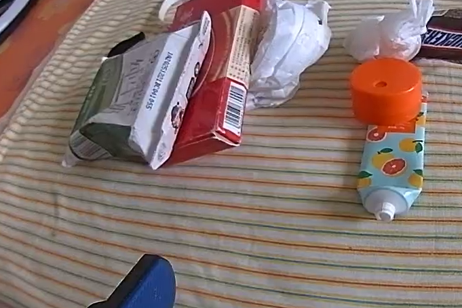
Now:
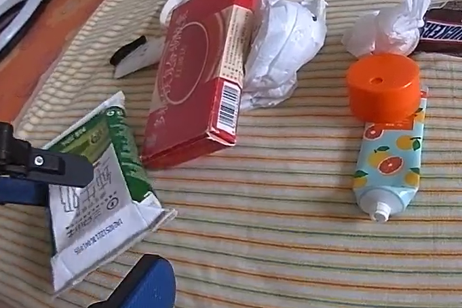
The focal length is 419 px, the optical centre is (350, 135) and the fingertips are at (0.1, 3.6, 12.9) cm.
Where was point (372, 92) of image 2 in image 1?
[376, 95]
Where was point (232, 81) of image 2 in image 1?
[238, 81]
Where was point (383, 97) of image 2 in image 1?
[387, 100]
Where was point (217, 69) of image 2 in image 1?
[224, 69]
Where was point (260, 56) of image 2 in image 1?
[267, 57]
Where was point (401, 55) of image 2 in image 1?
[404, 60]
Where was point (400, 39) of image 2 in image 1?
[403, 44]
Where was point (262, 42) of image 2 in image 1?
[269, 43]
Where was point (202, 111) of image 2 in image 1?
[208, 111]
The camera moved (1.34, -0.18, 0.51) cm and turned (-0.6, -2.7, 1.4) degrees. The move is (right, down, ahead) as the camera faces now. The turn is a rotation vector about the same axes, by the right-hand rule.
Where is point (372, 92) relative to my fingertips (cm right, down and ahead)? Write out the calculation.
Match in image 1: (376, 95)
Lens distortion: small
With the camera's turn undone = (376, 95) rotated by (0.6, 2.7, -1.4) degrees = (395, 90)
Parallax in x = 395 - 372 = 23 px
Pixels from centre = 395 - 350 = 45 px
Depth = (focal length × move right - pixels from centre × move ahead) / parallax = (419 × 1.34 - 45 × 0.51) / 23 = (561.46 - 22.95) / 23 = 538.51 / 23 = 23.4 cm
Right of the camera = (x - centre x) × depth / focal length = (372 - 350) × 23.4 / 419 = 1.2 cm
Down from the camera = (y - centre y) × depth / focal length = (92 - 135) × 23.4 / 419 = -2.4 cm
Offset = (right, down, depth) - fingertips = (1.2, -2.4, 23.4) - (0.1, 3.6, 12.9) = (1.1, -6.0, 10.5) cm
Between the fingers? no
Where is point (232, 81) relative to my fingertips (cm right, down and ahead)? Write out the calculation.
Match in image 1: (238, 81)
Lens distortion: small
With the camera's turn undone = (238, 81) rotated by (0.6, 2.7, -1.4) degrees = (257, 80)
Parallax in x = 257 - 232 = 25 px
Pixels from centre = 257 - 350 = -93 px
Depth = (focal length × move right - pixels from centre × move ahead) / parallax = (419 × 1.34 - (-93) × 0.51) / 25 = (561.46 - (-47.43)) / 25 = 608.89 / 25 = 24.4 cm
Right of the camera ≈ -7.1 cm
Down from the camera ≈ -3.3 cm
Offset = (right, down, depth) - fingertips = (-7.1, -3.3, 24.4) - (0.1, 3.6, 12.9) = (-7.2, -6.9, 11.5) cm
Between the fingers? no
